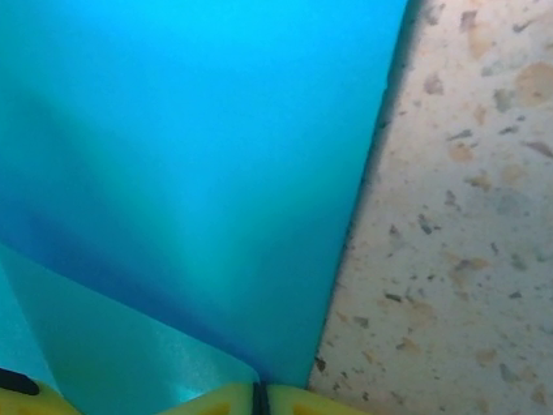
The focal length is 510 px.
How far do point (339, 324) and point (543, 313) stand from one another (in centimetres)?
2.9

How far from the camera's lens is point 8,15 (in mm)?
107

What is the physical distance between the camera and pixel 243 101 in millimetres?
80

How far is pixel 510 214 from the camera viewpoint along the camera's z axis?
6.5 cm

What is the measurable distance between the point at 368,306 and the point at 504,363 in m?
0.020

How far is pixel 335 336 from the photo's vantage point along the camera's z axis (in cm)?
8.3

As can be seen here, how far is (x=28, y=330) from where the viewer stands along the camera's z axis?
5.18 inches

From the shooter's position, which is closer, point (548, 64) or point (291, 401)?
point (548, 64)

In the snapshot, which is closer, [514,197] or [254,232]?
[514,197]

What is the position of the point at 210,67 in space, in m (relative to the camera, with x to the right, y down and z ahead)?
(-0.011, -0.022, 0.082)

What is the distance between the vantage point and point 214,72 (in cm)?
8.2

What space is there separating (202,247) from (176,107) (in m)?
0.025

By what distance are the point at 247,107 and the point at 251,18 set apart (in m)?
0.013

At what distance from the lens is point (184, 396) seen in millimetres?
103

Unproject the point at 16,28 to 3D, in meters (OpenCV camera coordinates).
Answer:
(-0.056, -0.038, 0.107)

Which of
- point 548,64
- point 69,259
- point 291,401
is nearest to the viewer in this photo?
point 548,64

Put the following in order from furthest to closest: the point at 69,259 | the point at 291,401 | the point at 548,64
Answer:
1. the point at 69,259
2. the point at 291,401
3. the point at 548,64

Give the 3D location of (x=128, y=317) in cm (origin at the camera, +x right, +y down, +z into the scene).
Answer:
(-3.2, 2.4, 10.7)

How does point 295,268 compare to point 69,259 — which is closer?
point 295,268

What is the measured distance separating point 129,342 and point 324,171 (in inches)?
2.41

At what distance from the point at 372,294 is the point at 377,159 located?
20 mm

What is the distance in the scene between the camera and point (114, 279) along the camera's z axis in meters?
0.108

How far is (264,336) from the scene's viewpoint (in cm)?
8.9
